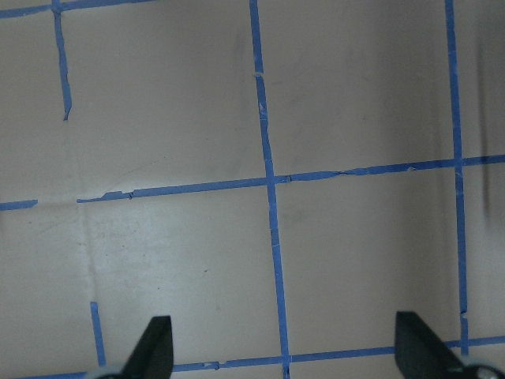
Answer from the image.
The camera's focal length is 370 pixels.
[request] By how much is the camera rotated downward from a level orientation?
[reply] approximately 85 deg
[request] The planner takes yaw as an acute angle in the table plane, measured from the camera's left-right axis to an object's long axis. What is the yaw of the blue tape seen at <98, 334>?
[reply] approximately 84 deg
